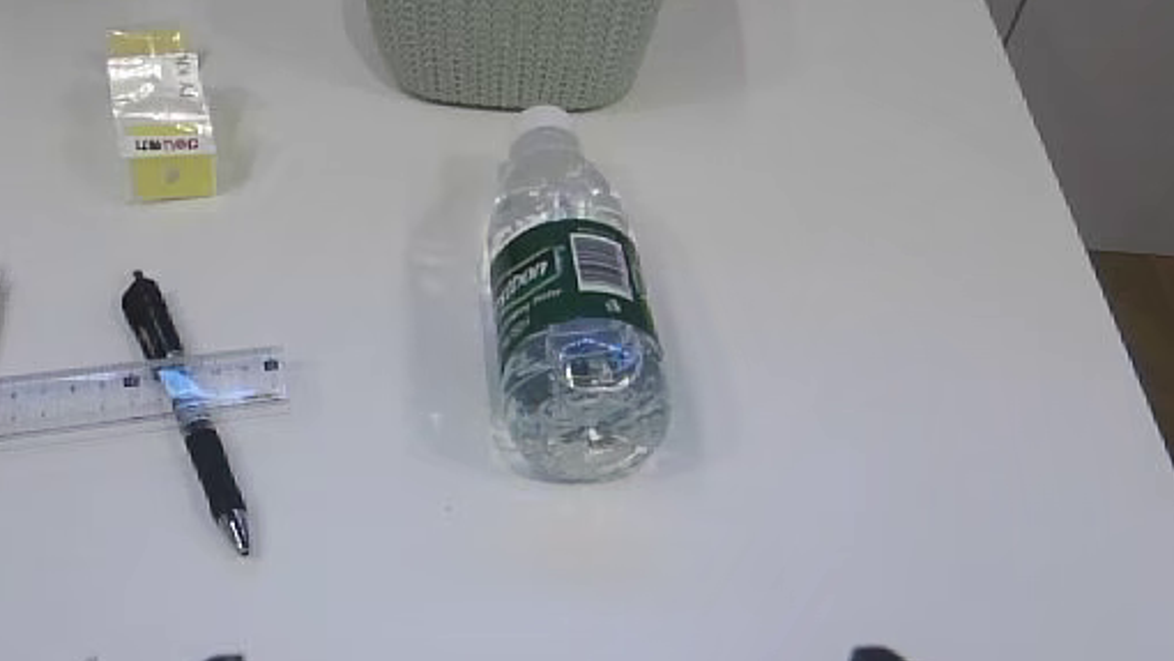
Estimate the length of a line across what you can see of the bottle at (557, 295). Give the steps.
Actual size: about 6.3 cm
Endpoints: (485, 301), (646, 288)
Size in pixels = sqrt((646 - 485)^2 + (301 - 288)^2) = 162 px
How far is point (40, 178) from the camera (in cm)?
49.9
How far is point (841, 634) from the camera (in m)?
0.387
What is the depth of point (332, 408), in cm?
43.1
